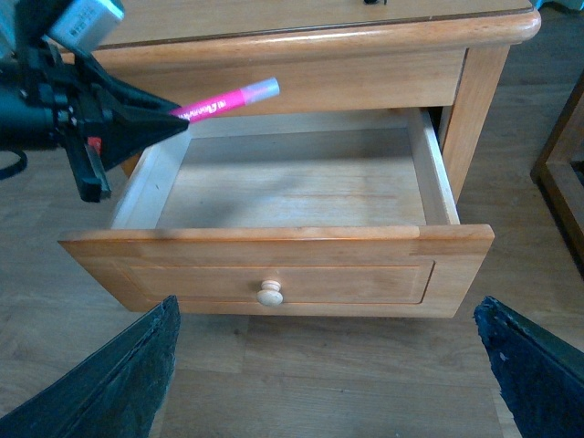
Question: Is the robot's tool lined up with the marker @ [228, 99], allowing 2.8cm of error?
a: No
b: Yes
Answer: a

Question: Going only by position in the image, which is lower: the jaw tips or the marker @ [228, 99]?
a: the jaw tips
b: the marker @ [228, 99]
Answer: a

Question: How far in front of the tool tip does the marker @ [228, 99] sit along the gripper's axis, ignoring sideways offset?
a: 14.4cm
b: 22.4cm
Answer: b

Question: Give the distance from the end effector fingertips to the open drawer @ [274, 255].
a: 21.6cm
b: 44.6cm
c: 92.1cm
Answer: a

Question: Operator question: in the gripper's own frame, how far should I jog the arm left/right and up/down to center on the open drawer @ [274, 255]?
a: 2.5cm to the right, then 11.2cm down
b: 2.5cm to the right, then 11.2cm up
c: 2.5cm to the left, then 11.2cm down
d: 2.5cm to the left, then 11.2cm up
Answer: c

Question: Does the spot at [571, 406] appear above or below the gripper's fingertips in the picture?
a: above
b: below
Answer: b

